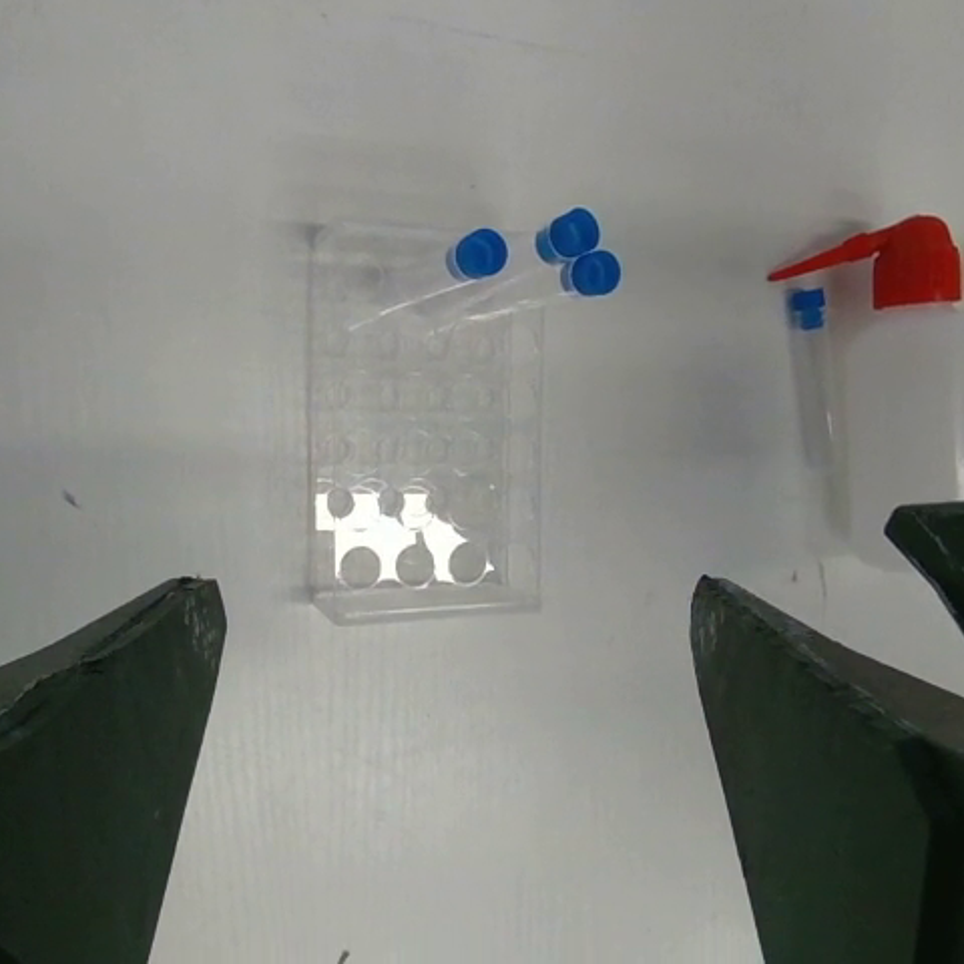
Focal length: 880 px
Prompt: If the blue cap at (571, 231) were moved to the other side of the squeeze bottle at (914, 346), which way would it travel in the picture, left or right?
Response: Right

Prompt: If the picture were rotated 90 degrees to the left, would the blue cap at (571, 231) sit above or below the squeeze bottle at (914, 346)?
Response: Below

